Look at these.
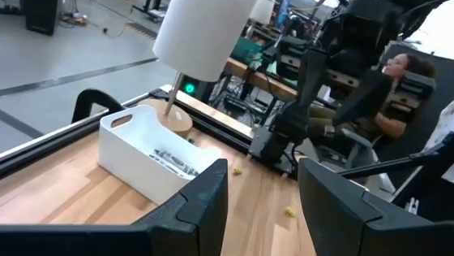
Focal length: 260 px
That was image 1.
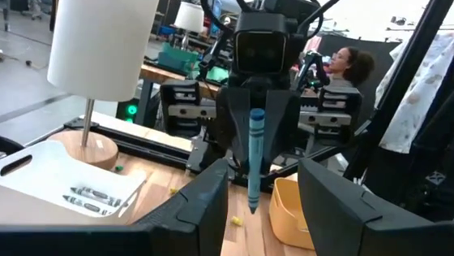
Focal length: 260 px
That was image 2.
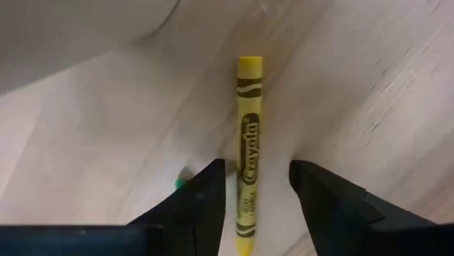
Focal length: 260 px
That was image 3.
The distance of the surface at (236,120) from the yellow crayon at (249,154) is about 0.5 in.
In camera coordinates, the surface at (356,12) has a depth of 3.2 in.
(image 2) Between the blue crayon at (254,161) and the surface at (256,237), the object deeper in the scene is the surface at (256,237).
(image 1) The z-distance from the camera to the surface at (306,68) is 12.0 in.
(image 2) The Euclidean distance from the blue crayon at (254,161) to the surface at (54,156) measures 17.9 in.
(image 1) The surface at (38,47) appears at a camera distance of 108.1 in.
